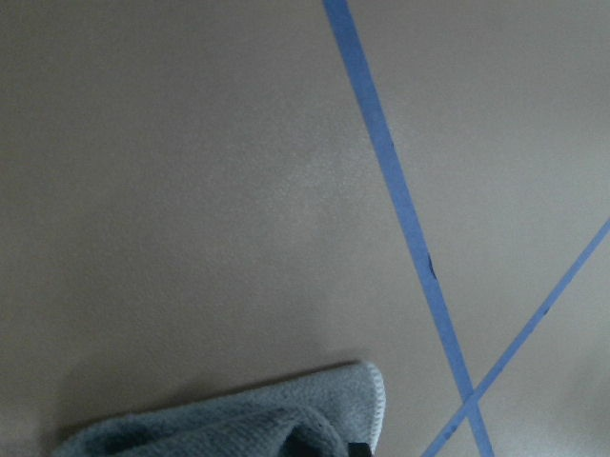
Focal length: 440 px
> Camera distance of point [297, 24] in cm? A rough figure will do. Use a full sentence.
Seen from the camera, point [297, 24] lies at a depth of 15 centimeters.
> How far from the camera would you say the grey towel @ [239, 423] is in cm? A rough figure will do. Use a full sentence.
Looking through the camera, the grey towel @ [239, 423] is about 15 centimeters away.
> Depth reading at point [59, 98] in cm? A rough figure will do. Use a full sentence.
From the look of it, point [59, 98] is 11 centimeters from the camera.
> what is distance of point [334, 217] to the camera
(in cm) A rough figure will do. Use a full sentence.
From the viewpoint of this photo, point [334, 217] is 17 centimeters away.
